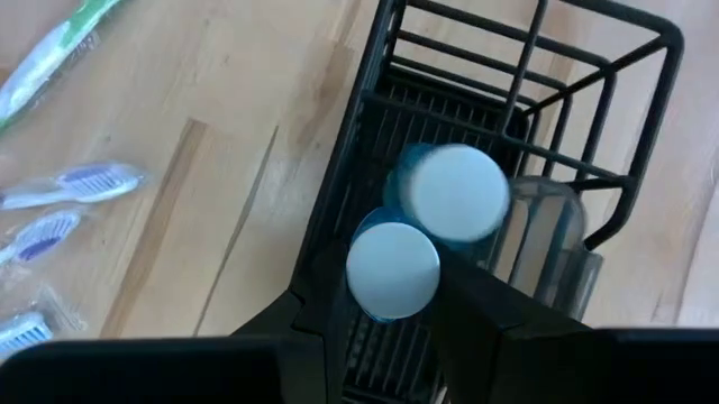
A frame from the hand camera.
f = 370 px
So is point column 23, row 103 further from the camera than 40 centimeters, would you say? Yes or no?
No.
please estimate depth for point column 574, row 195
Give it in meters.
Approx. 0.105 meters.
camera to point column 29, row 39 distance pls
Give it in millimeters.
Approx. 181 millimeters.
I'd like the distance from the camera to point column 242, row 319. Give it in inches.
Approx. 7.2 inches.
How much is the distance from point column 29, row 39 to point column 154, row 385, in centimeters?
Approx. 22.8 centimeters.
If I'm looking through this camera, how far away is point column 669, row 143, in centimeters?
Approx. 18.7 centimeters.
